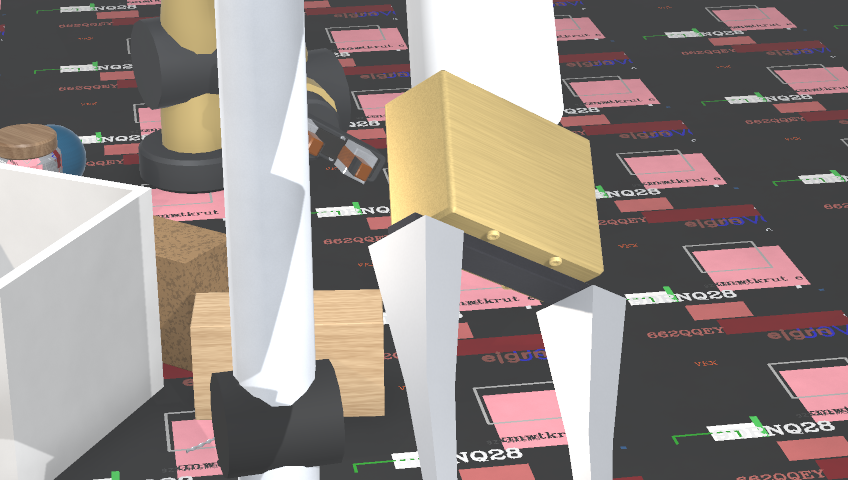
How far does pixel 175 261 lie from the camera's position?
1.568 metres

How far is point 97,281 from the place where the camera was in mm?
1459

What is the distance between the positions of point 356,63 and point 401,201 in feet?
5.249

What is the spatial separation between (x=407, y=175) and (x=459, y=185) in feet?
0.084

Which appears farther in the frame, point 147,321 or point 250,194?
point 147,321

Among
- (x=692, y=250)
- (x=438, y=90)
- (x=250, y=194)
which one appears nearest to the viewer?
(x=438, y=90)

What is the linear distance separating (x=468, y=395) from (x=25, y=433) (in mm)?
355

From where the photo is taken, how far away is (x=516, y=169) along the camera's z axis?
753 millimetres

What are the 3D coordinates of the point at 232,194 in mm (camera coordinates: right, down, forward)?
(-107, -25, 1111)

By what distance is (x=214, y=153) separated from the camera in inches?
77.05

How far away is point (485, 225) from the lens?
0.728 m

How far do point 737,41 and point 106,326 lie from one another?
1.144 meters

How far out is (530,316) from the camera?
66.67 inches

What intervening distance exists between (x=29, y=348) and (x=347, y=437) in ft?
0.840

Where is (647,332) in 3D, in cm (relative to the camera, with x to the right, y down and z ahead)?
(18.7, 7.7, 166.4)

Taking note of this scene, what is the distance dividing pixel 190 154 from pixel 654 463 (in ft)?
2.234

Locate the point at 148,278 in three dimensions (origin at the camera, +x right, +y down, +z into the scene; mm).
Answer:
(-212, 30, 1528)

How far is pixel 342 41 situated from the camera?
2.403 metres

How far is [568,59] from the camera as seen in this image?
7.663ft

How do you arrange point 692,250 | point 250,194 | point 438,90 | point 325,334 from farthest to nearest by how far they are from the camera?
point 692,250, point 325,334, point 250,194, point 438,90

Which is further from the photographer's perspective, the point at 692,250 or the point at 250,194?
the point at 692,250

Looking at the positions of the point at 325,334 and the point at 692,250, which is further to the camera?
the point at 692,250

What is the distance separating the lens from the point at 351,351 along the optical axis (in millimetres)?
1507
